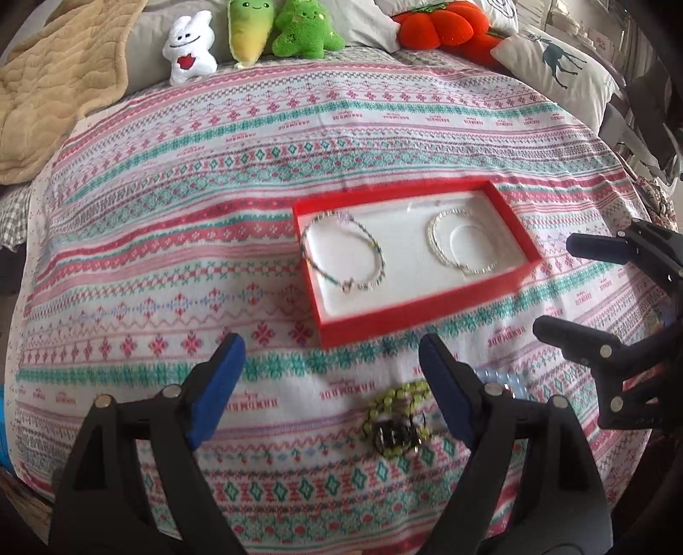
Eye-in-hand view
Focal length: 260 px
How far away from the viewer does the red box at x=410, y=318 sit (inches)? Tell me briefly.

Maybe 6.6 inches.

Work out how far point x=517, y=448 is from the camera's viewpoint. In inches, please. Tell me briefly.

5.1 inches.

